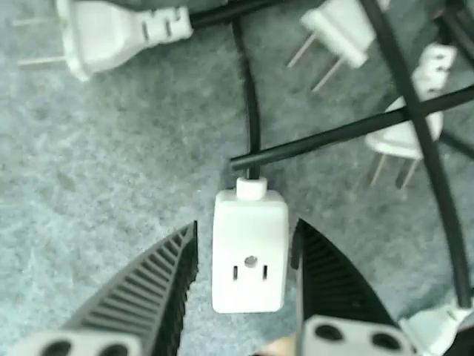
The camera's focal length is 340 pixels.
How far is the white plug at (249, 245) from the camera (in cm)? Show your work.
True size ≈ 2.9 cm
Endpoints: (212, 245), (288, 245)
Size in the image = 288 − 212 = 76 px
Depth = focal length × true size / size in the image = 340 × 2.9 / 76 = 13.0 cm
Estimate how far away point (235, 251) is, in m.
0.13
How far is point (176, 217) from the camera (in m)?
0.15
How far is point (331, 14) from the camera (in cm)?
10.6
